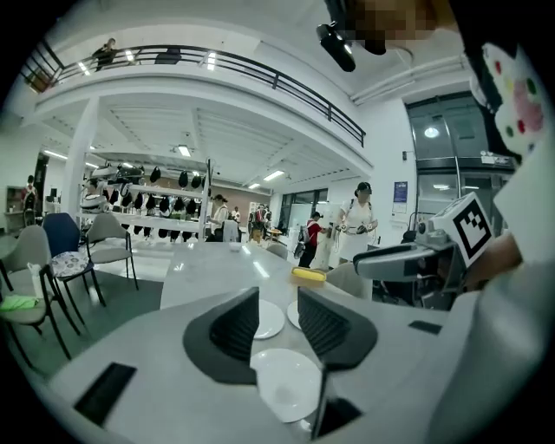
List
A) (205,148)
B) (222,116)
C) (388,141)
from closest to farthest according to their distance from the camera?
(222,116) → (388,141) → (205,148)

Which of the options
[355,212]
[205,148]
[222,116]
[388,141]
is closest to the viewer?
[355,212]

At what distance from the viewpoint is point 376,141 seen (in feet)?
7.907

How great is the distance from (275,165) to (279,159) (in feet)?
2.219

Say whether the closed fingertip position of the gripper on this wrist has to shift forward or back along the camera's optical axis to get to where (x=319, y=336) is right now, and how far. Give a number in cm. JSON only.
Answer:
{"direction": "back", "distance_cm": 3.6}

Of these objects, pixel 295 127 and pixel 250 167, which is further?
pixel 250 167

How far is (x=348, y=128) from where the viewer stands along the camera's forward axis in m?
2.423

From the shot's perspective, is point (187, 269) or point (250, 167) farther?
point (250, 167)

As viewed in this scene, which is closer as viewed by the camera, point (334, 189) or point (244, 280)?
point (244, 280)

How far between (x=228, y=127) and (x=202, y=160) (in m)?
1.312

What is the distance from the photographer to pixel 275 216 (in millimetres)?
5145

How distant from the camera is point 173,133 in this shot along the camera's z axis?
2.104 m

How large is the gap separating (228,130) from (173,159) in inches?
55.23

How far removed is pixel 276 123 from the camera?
1.584 metres

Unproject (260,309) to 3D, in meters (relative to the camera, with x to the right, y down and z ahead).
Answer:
(-0.051, 0.264, 0.360)

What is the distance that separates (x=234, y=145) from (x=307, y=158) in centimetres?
178.1

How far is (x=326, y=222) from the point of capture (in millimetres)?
3210

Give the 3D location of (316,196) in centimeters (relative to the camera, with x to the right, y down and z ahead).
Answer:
(135.3, -95.3, 439.1)

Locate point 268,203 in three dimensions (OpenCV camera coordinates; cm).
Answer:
(-36.4, -84.5, 534.7)

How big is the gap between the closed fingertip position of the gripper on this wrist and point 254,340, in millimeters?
273

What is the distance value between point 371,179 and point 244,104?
2.962 meters

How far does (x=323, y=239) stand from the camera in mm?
3184

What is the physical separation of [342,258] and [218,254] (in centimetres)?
161.2

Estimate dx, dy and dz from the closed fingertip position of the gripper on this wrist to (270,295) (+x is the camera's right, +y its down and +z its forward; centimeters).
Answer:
(-3.2, 22.0, 35.2)

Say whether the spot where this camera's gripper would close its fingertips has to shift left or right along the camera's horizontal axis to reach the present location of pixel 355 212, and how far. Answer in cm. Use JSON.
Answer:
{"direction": "right", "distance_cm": 98.8}

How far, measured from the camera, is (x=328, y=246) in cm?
303.9

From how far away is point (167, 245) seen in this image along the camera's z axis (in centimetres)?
158.6
